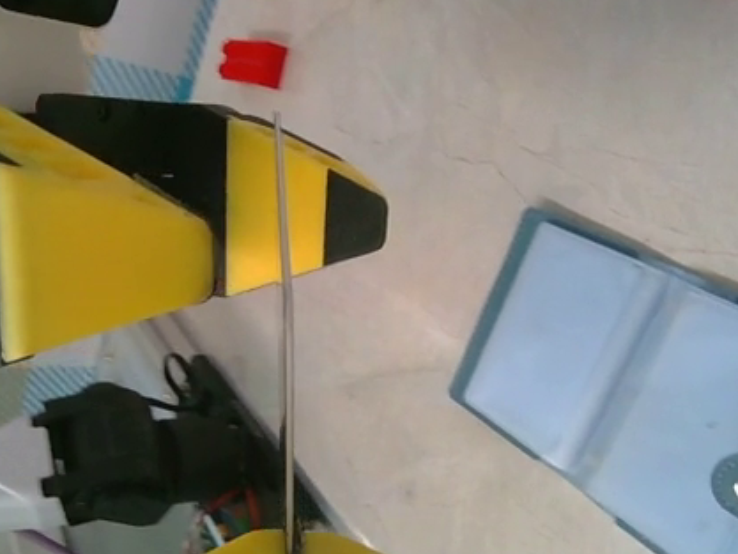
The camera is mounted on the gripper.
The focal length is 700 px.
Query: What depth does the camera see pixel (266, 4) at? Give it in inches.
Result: The camera is 21.6in from pixel (266, 4).
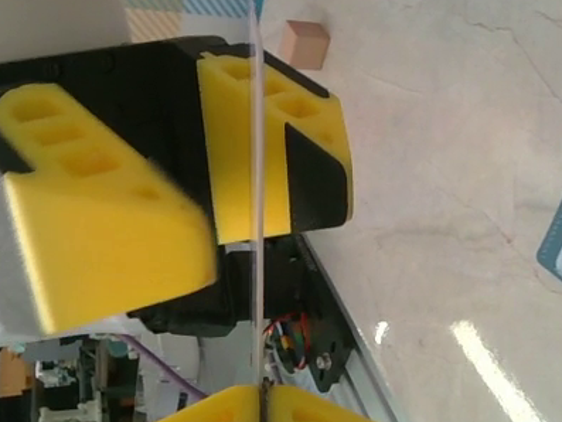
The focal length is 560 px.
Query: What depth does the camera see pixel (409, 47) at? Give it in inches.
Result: The camera is 13.9in from pixel (409, 47).
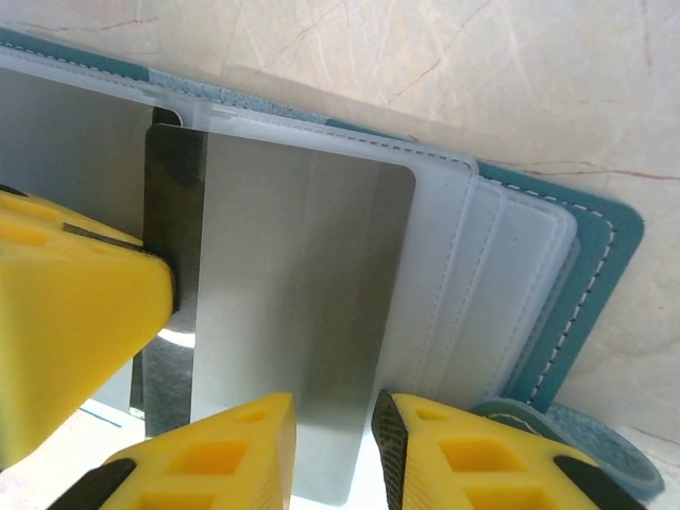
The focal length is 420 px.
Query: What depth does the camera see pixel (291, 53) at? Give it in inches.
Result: The camera is 3.3in from pixel (291, 53).
